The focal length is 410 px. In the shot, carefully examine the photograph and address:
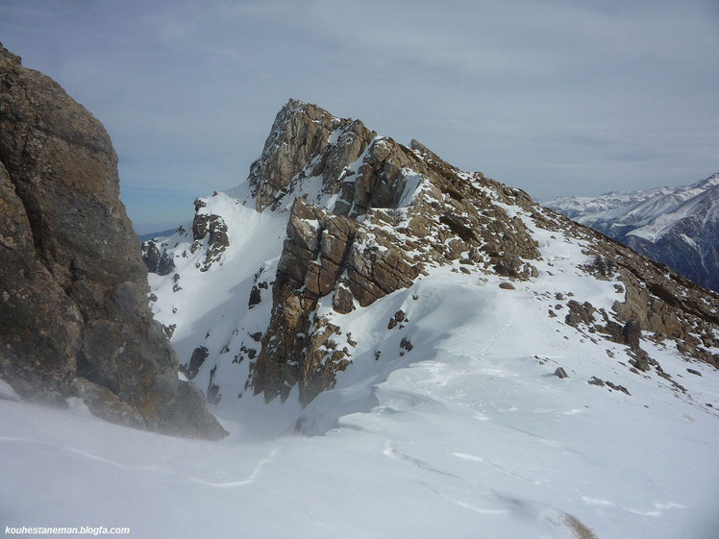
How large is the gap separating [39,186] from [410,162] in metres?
40.4

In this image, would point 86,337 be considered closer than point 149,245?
Yes

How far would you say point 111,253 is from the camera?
1616 cm

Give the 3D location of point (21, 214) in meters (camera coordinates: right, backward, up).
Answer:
(-11.59, -13.92, 1.88)

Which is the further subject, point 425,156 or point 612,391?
point 425,156

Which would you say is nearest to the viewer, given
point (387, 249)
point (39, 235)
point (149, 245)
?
point (39, 235)

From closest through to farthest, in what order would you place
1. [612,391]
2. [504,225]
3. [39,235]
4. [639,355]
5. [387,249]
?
[39,235] → [612,391] → [639,355] → [387,249] → [504,225]

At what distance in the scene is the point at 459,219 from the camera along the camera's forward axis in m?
43.1

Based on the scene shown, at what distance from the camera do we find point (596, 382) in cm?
2014

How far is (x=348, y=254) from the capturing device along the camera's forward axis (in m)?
35.5

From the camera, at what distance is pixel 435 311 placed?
2941 cm

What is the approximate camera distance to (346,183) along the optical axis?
168 feet

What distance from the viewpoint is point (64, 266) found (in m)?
15.1

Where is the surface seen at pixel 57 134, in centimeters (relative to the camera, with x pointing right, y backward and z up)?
(-1122, -1506, 503)

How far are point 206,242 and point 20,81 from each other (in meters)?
52.2

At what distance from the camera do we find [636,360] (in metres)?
26.3

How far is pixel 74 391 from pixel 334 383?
58.9 ft

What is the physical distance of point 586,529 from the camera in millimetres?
8812

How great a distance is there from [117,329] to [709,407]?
1123 inches

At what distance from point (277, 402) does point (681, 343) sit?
33224 mm

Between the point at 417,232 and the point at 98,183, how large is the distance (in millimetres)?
27457

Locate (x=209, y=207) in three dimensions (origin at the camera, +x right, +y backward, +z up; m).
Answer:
(-25.58, -69.00, 10.63)

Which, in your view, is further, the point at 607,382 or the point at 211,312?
the point at 211,312
